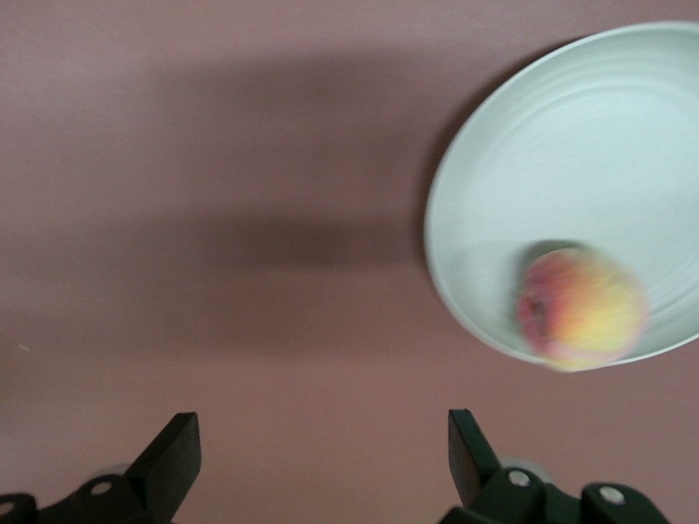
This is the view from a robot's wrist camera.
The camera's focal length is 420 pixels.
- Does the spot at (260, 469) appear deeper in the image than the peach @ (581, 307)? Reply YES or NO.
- YES.
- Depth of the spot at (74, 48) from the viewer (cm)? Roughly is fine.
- Approx. 29 centimetres.
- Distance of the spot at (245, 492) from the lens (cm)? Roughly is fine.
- Approx. 48 centimetres.
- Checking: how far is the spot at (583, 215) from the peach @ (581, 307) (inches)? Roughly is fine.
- Approx. 3 inches.
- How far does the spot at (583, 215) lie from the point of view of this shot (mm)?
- Approx. 293 millimetres.
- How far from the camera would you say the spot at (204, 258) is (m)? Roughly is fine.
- Approx. 0.35 metres.
